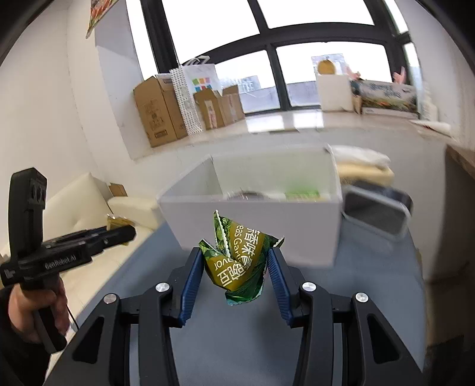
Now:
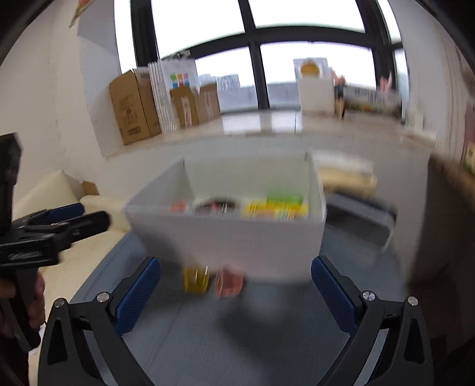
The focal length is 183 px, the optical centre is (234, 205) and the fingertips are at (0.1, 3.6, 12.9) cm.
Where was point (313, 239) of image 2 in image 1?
[330, 221]
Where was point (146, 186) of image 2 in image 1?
[179, 180]
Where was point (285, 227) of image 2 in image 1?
[305, 207]
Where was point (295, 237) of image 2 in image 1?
[315, 218]
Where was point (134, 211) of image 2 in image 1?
[168, 201]
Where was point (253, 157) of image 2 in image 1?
[277, 152]
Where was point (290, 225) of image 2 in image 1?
[309, 205]
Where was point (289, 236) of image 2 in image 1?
[310, 217]
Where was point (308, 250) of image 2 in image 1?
[326, 233]
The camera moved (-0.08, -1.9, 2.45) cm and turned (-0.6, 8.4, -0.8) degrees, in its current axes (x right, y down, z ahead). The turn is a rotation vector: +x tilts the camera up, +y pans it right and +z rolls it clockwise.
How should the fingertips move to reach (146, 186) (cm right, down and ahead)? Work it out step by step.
Same point in image 1: (179, 180)
Lens distortion: too large to triangulate
Depth by eye ≈ 30.6 cm
Right of the camera ≈ -16.0 cm
Down from the camera ≈ -3.5 cm
Offset = (right, down, depth) - fingertips = (-16.0, -3.5, 30.6) - (0.1, 3.6, 12.9) = (-16.1, -7.1, 17.7) cm
Between the fingers? no
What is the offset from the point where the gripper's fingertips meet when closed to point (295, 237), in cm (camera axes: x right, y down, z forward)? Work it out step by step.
Same point in image 1: (315, 218)
Lens distortion: small
Without the rotation = (315, 218) rotated by (0.6, -8.4, 0.8) degrees = (284, 216)
Shift in y = 216 - 237 = -21 px
Pixels from centre = 216 - 205 = 11 px
Depth = (focal length * move down - pixels from centre * move ahead) / shift = (183 * (-1.9) - 11 * 2.45) / (-21) = (-347.7 - 26.95) / (-21) = -374.65 / (-21) = 17.8 cm
Right of the camera ≈ 6.3 cm
Down from the camera ≈ 3.3 cm
Offset = (right, down, depth) - fingertips = (6.3, 3.3, 17.8) - (0.1, 3.6, 12.9) = (6.2, -0.3, 4.9) cm
Between the fingers? no
